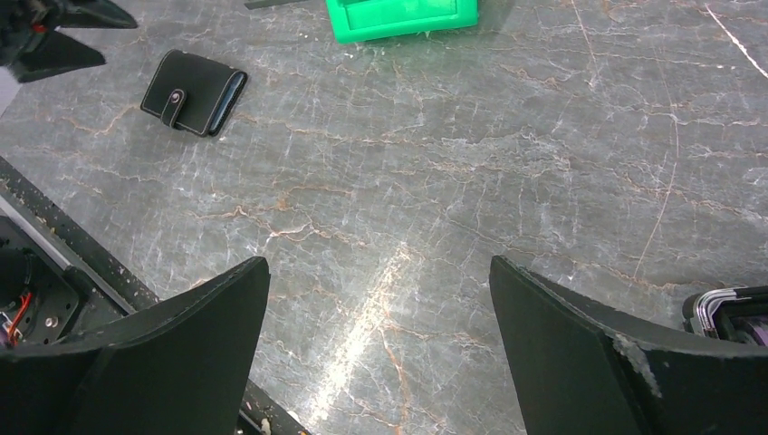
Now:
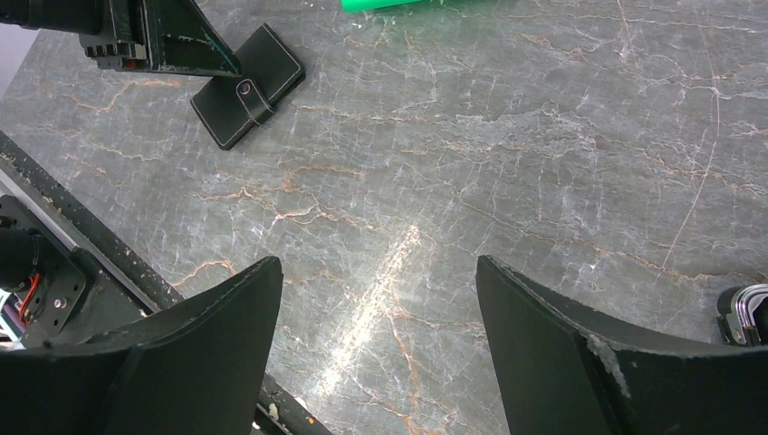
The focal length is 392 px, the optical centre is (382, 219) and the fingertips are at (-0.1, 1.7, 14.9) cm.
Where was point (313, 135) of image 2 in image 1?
[306, 157]
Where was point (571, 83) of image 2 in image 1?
[547, 109]
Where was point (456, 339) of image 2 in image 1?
[445, 349]
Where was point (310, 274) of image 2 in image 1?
[303, 289]
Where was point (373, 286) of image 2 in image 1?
[364, 300]
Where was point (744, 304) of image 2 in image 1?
[704, 308]
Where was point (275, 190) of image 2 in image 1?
[270, 209]
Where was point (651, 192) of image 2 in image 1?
[621, 208]
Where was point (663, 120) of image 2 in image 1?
[629, 142]
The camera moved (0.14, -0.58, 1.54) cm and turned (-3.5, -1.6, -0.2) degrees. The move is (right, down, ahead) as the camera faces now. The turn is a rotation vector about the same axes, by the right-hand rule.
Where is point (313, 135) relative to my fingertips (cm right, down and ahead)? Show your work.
Match in image 1: (306, 157)
Lens distortion: small
Corrected for the turn = (306, 157) rotated by (3.5, 1.6, 0.2) degrees = (317, 132)
Shift in x = 317 − 313 = 4 px, too small to triangulate
Depth by eye ≈ 33.3 cm
Right of the camera = (x − centre x) × depth ÷ focal length = (313 − 382) × 33.3 ÷ 392 = -5.9 cm
Down from the camera = (y − centre y) × depth ÷ focal length = (135 − 219) × 33.3 ÷ 392 = -7.1 cm
Offset = (right, down, depth) − fingertips = (-5.9, -7.1, 33.3) − (-0.1, 1.7, 14.9) = (-5.8, -8.8, 18.4) cm
Is that point where the fingertips would close? no
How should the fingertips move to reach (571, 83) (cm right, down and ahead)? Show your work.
Match in image 1: (547, 109)
Lens distortion: small
Corrected for the turn = (547, 109) rotated by (3.5, 1.6, 0.2) degrees = (564, 82)
Shift in x = 564 − 571 = -7 px, too small to triangulate
Depth by eye ≈ 26.8 cm
Right of the camera ≈ 13.1 cm
Down from the camera ≈ -9.3 cm
Offset = (right, down, depth) − fingertips = (13.1, -9.3, 26.8) − (-0.1, 1.7, 14.9) = (13.2, -11.0, 11.9) cm
Is that point where the fingertips would close? no
